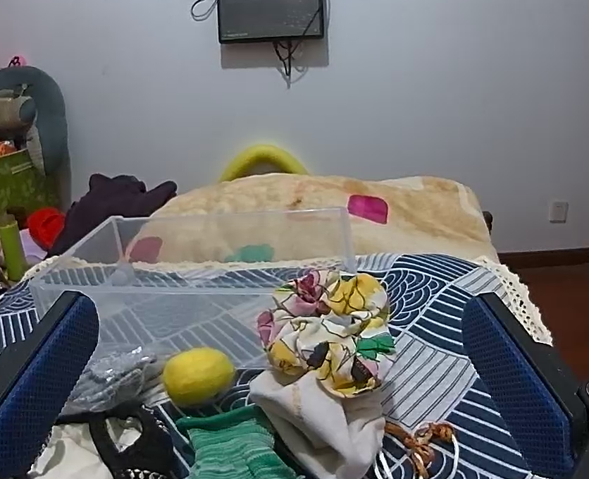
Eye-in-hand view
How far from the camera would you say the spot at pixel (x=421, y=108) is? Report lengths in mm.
1577
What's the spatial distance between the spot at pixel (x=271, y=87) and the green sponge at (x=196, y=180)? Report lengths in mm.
Not in the image
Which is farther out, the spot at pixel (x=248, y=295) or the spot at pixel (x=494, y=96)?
spot at pixel (x=494, y=96)
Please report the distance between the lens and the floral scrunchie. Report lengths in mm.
238
